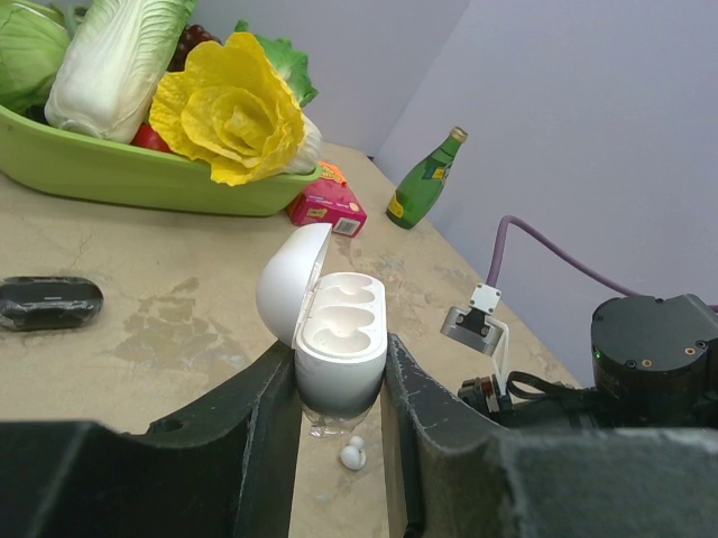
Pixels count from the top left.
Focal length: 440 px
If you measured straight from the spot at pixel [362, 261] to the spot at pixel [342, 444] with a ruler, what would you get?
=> 29.3 cm
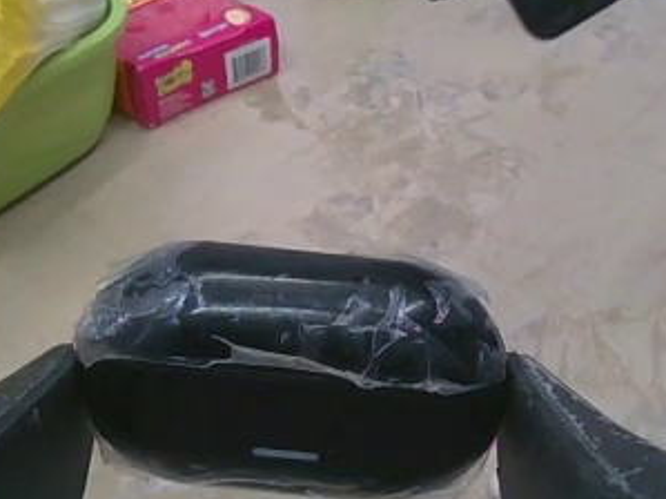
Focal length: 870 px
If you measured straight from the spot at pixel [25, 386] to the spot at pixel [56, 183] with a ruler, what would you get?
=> 38.5 cm
